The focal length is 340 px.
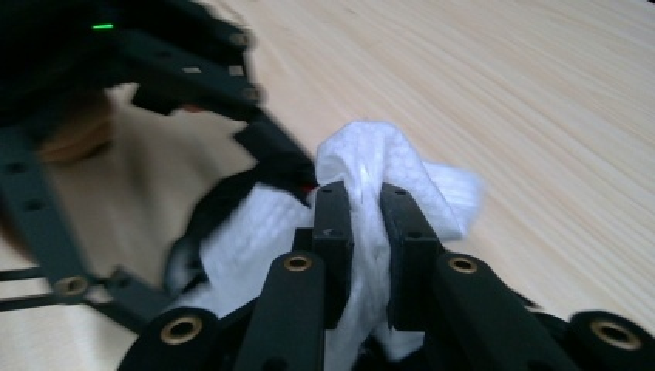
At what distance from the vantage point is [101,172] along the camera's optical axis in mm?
165

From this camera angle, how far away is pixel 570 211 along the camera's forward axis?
0.169 metres

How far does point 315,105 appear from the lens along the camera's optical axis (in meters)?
0.203

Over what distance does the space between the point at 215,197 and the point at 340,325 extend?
0.180ft

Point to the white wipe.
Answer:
(363,159)

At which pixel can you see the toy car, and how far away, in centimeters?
(220, 203), 10.3 centimeters

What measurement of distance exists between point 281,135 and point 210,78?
32mm

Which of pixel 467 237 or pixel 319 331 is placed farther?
pixel 467 237

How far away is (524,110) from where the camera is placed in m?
0.212

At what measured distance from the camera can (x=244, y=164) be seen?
0.570 ft

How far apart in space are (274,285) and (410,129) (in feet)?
0.509

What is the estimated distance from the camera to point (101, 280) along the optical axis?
0.317 ft

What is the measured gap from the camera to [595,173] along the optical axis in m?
0.184

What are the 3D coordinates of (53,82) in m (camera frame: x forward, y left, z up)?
(0.095, 0.078, 0.029)

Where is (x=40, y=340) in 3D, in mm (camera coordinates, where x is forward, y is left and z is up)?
(121, 104, -56)

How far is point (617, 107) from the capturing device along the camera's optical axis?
0.720 feet

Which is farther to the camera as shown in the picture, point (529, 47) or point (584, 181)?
point (529, 47)

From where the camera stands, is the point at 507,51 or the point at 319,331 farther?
the point at 507,51
